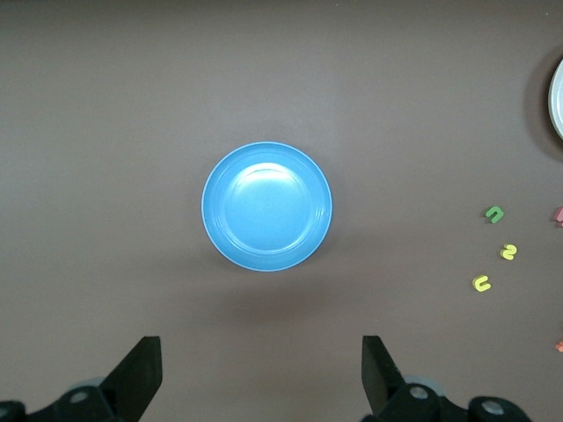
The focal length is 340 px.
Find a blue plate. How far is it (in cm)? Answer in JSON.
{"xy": [266, 201], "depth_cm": 53.3}
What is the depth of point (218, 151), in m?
0.529
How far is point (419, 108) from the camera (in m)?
0.532
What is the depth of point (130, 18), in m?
0.505
